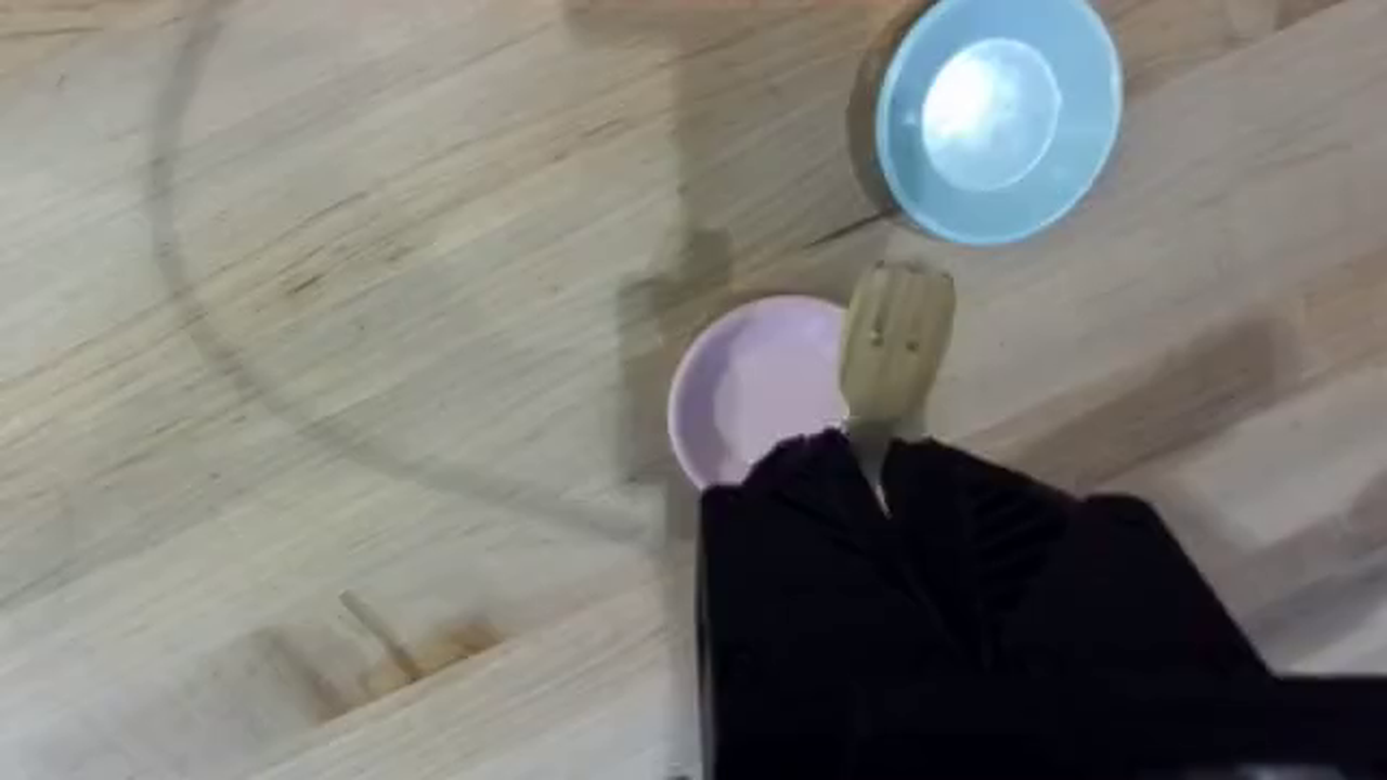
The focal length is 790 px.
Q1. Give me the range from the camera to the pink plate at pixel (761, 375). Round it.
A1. About 27 centimeters from the camera.

